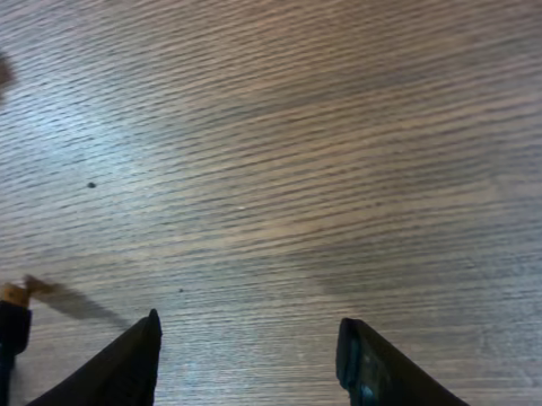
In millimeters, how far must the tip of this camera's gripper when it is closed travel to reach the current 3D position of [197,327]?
68

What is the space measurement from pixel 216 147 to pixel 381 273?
77 millimetres

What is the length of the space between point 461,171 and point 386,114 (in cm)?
3.1

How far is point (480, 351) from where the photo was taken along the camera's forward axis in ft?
0.459

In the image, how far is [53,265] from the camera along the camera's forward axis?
0.157 meters

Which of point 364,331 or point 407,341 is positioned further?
point 407,341

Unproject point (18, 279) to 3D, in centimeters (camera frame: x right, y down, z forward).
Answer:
(-11.6, 3.5, 16.2)

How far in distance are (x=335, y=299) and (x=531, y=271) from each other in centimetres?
6.8

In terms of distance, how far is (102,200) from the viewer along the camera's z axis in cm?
14.6

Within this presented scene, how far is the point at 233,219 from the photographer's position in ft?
0.459

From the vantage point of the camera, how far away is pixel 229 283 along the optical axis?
0.483 ft

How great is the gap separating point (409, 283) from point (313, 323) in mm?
40

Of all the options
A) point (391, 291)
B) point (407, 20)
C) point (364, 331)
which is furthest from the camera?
point (391, 291)

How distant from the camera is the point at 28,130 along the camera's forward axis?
0.142 metres

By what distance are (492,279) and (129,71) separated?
5.91 inches

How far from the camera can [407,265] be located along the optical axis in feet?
0.443

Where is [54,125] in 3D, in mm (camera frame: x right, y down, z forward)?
(-86, -31, 140)

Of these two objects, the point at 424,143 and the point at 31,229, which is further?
the point at 31,229

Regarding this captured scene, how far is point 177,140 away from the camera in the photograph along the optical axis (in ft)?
0.442

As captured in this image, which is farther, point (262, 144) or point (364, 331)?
point (262, 144)

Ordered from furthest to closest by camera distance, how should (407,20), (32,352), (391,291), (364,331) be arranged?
(32,352) → (391,291) → (407,20) → (364,331)

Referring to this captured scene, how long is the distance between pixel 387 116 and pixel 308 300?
7.4cm

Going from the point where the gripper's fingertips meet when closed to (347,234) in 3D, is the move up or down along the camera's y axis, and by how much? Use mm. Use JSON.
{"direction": "up", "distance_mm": 23}

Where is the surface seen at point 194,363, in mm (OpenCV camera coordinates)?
(-34, 71, 159)

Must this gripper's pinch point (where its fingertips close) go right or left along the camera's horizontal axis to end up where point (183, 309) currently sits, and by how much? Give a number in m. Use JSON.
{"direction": "left", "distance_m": 0.032}

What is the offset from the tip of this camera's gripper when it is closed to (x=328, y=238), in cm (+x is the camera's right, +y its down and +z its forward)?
(2.6, -2.1, 4.2)

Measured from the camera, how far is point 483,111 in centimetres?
11.9
